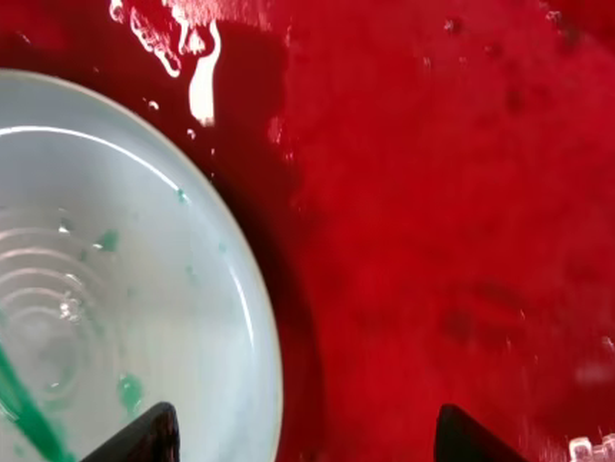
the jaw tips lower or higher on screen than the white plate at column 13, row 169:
lower
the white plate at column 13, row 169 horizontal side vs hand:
left
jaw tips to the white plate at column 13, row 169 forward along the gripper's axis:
8 cm
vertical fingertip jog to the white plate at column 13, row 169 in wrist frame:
3 cm up
